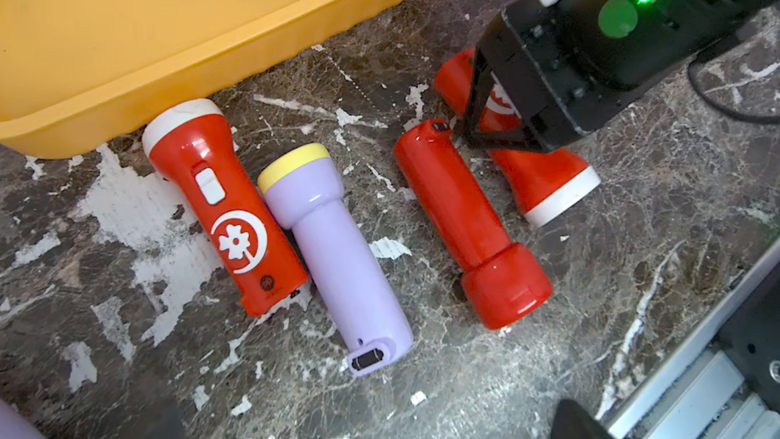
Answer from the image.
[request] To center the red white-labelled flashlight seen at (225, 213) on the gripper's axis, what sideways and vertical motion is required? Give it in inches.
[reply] left 3.1 and down 1.3
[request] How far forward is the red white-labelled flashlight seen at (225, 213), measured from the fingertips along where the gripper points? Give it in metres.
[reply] 0.137
